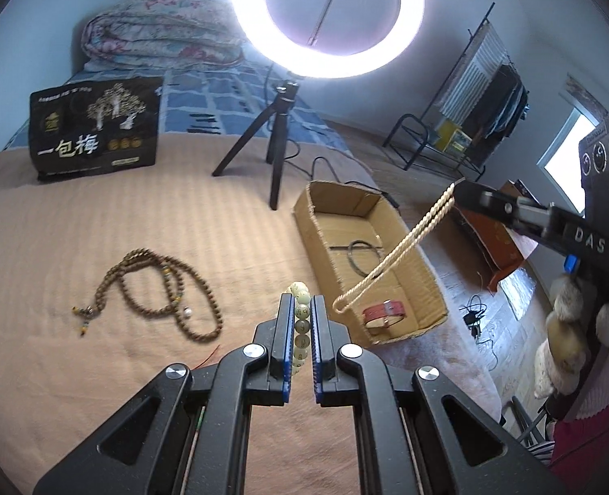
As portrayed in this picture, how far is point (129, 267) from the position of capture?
24.2cm

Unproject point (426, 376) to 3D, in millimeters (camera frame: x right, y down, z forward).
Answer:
(39, 41, 65)

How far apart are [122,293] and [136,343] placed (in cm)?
6.1

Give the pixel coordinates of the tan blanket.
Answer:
[75,234]

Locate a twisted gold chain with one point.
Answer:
[400, 249]

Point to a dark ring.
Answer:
[366, 258]

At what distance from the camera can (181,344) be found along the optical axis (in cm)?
22.4

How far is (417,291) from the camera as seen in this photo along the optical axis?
14.83 inches

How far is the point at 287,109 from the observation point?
335 millimetres

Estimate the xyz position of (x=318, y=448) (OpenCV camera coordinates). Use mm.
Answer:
(16, 216, 205)

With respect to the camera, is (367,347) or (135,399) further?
(367,347)

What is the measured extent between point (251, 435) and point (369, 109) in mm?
2174

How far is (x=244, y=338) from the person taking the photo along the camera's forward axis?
0.848 feet

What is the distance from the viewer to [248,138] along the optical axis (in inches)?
14.59

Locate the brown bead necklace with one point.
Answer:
(157, 291)

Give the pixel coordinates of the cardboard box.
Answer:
[433, 291]

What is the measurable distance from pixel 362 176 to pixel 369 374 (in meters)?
0.61

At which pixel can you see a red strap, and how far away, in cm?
(385, 312), 28.2 cm

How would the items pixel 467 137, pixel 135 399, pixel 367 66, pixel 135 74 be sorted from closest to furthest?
pixel 135 399 → pixel 367 66 → pixel 135 74 → pixel 467 137

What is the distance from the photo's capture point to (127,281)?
0.768 ft

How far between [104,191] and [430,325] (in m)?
0.54

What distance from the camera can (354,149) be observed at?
1589mm

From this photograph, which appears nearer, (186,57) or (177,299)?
(177,299)
